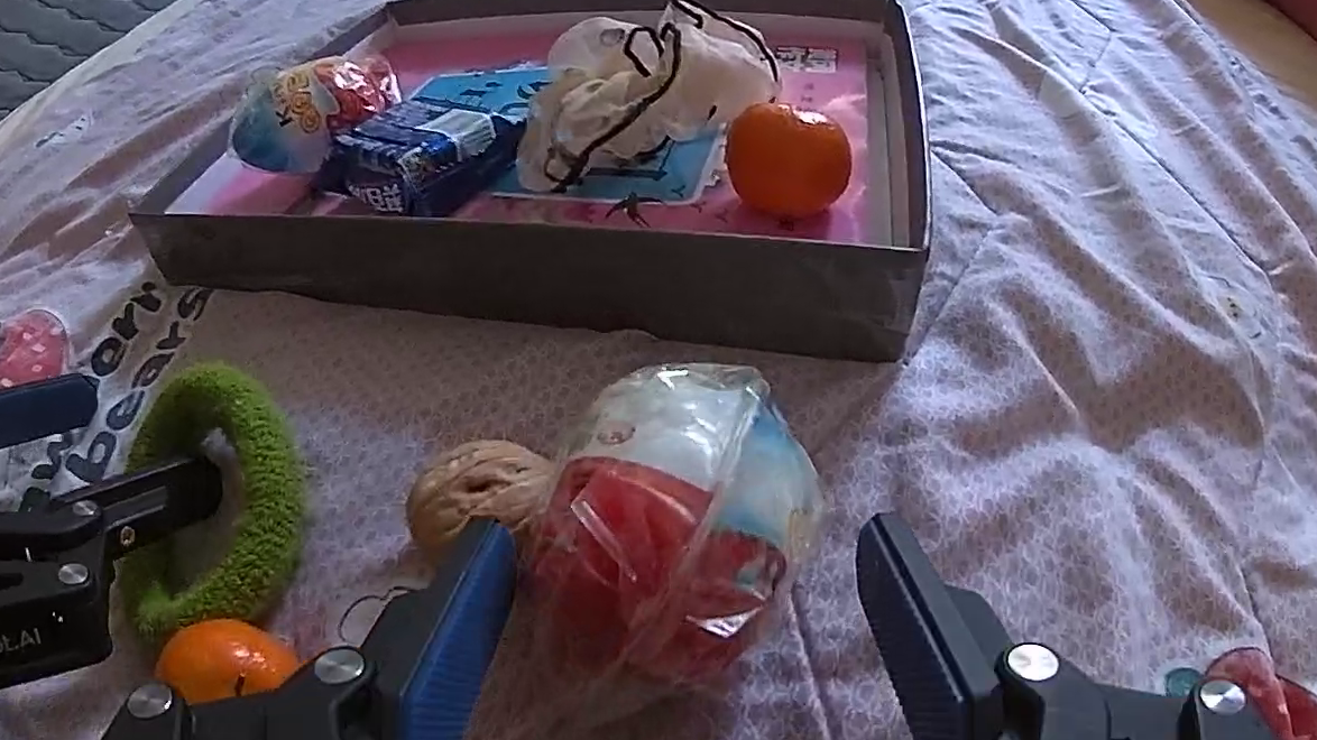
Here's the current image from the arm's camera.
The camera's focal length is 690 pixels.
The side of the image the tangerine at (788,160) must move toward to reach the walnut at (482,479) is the left.
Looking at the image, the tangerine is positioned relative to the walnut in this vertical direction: up.
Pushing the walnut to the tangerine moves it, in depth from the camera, farther
